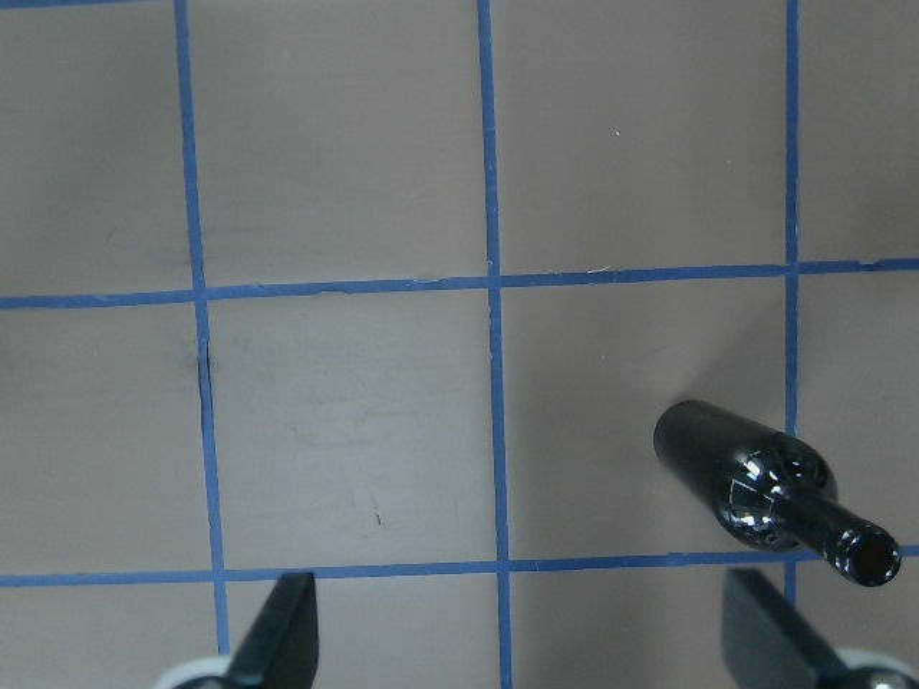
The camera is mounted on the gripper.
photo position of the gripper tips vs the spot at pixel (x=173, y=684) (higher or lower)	higher
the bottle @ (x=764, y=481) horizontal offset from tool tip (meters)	0.158 to the right
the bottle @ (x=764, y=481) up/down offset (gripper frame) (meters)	0.042 down
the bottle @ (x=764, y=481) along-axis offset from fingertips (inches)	8.4
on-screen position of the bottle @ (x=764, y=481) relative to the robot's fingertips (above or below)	above
